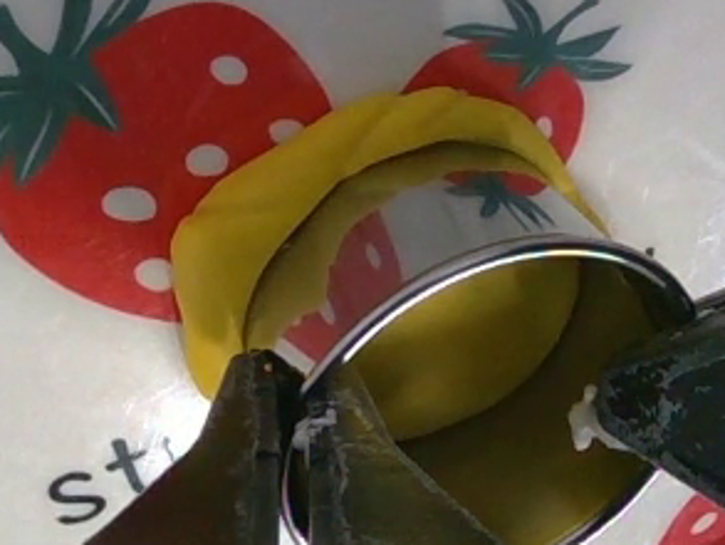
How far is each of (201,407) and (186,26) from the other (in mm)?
64

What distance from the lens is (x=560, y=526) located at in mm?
164

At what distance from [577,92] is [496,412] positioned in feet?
0.173

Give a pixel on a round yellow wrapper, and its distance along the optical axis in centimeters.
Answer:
(471, 345), 16.5 centimeters

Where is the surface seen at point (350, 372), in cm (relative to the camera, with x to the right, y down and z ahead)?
(-0.2, 1.3, 13.6)

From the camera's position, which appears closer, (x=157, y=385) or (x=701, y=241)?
(x=157, y=385)

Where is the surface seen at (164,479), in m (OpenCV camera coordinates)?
(-0.019, 0.019, 0.100)

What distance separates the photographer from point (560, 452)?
16.8 centimetres

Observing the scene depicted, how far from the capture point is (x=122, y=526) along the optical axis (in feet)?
0.293

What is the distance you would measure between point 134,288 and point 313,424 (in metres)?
0.044

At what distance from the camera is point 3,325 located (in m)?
0.147

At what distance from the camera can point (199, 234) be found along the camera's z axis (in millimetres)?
146

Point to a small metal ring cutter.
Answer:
[402, 315]

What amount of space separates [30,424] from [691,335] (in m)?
0.095

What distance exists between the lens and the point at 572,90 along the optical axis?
0.157 meters

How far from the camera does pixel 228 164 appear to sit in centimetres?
14.5

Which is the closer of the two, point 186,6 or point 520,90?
point 186,6

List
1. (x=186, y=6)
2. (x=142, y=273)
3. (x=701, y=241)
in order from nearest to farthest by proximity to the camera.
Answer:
(x=186, y=6) < (x=142, y=273) < (x=701, y=241)

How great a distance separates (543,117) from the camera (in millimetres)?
159
